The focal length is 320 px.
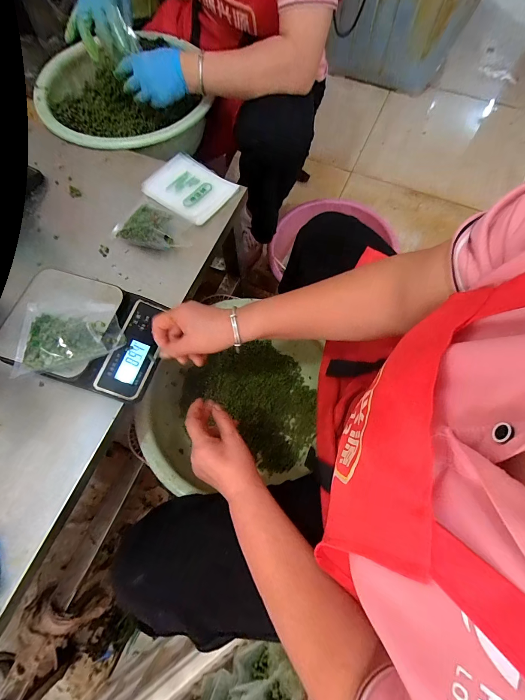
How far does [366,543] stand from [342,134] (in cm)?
147.5

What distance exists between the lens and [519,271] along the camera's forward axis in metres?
0.195

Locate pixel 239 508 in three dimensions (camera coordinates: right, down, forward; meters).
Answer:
(-0.026, 0.180, 0.357)

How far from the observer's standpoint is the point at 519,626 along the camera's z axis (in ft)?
0.445

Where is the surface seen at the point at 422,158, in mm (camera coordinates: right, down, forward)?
(665, -796, 1310)

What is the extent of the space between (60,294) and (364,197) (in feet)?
3.761

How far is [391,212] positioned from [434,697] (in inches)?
49.47

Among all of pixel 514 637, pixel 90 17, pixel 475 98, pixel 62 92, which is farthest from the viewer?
pixel 475 98

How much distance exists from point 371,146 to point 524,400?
136.3cm

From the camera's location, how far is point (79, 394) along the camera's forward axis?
1.455ft

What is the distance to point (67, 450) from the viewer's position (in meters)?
0.431

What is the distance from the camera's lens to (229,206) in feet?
1.835

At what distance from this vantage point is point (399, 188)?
1.190 meters

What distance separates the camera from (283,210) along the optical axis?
4.164 ft

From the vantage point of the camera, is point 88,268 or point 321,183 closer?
point 88,268

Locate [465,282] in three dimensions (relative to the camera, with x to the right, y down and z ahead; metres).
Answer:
(0.157, -0.053, 0.244)

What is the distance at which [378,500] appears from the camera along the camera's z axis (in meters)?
0.225

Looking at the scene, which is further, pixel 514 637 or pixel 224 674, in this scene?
pixel 224 674

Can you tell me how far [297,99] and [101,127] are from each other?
44.7 cm

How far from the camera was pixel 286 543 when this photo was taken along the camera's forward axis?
0.329 meters

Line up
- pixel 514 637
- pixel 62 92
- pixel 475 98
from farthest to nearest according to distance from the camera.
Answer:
1. pixel 475 98
2. pixel 62 92
3. pixel 514 637

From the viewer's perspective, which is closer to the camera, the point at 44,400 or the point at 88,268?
the point at 44,400

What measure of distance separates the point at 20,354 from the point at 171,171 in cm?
41.8
